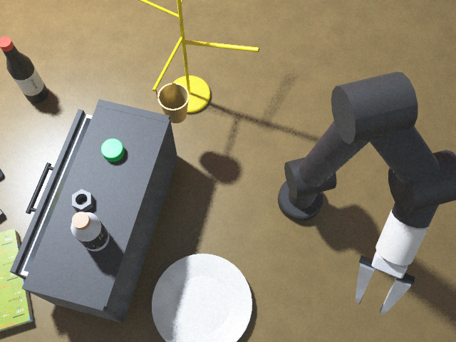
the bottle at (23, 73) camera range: 1.3 m.
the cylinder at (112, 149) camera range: 1.1 m.
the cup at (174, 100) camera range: 1.2 m.
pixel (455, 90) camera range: 1.4 m.
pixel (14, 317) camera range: 1.2 m.
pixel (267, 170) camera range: 1.3 m.
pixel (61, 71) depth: 1.4 m.
